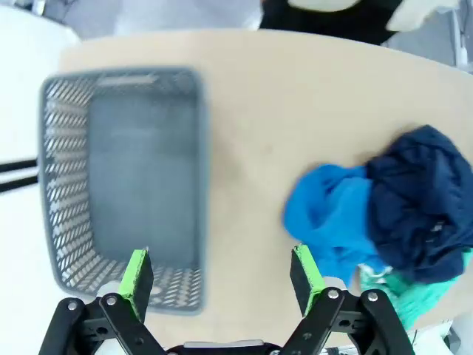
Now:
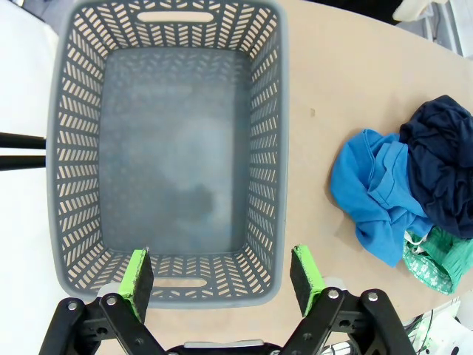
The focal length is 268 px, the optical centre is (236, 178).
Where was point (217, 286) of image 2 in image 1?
[167, 295]
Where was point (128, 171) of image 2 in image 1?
[111, 197]
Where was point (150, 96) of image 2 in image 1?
[125, 136]
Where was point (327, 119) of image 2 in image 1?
[286, 154]
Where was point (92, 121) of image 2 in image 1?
[81, 157]
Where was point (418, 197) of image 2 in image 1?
[373, 237]
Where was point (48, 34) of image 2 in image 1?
[69, 36]
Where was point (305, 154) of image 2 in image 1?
[261, 187]
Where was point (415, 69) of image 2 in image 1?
[399, 93]
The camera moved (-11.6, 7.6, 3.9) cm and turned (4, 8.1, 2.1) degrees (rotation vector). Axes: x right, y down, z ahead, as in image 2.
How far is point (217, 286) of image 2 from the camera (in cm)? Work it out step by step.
In image 1: (167, 295)
Lens distortion: too large to triangulate
Depth ~ 26.8 cm
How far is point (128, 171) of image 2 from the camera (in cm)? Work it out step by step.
In image 1: (111, 197)
Lens distortion: too large to triangulate
Depth ~ 33.2 cm
